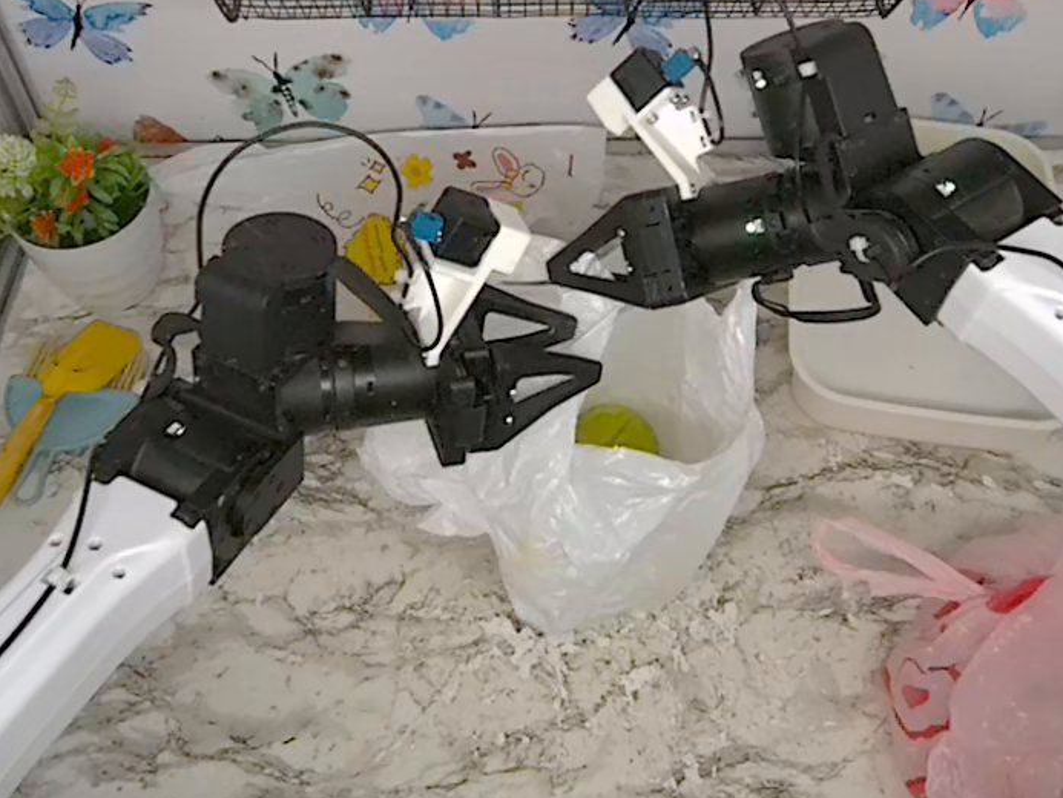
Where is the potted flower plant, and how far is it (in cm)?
(69, 200), 97.6 cm
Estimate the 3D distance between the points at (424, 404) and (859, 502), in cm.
49.3
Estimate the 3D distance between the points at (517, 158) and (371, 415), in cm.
57.0
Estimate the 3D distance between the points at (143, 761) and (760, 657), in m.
0.47
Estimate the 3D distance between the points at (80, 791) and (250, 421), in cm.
42.6
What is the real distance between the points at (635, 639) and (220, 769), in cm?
32.1
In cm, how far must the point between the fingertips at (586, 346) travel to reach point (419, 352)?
11.0
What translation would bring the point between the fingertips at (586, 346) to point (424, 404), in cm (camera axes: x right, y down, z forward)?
-9.2, 2.8, -5.5
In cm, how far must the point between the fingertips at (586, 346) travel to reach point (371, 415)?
13.8
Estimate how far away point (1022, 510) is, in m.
0.97
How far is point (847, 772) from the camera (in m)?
0.84
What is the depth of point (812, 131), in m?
0.60
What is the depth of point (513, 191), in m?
1.14
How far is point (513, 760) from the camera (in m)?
0.84
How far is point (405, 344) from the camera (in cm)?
63.4
